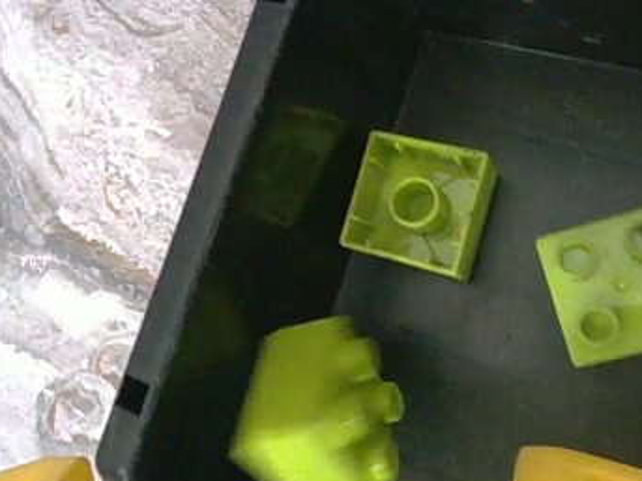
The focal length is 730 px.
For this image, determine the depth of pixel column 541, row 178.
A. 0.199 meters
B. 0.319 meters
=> A
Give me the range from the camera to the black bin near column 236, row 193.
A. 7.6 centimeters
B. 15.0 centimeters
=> B
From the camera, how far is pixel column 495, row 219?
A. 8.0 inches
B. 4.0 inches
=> A
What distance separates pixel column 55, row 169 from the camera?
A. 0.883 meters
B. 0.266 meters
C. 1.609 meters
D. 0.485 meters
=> B
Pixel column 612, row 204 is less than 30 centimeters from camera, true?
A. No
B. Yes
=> B
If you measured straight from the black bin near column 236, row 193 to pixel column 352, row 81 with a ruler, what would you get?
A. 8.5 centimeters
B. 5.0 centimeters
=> B
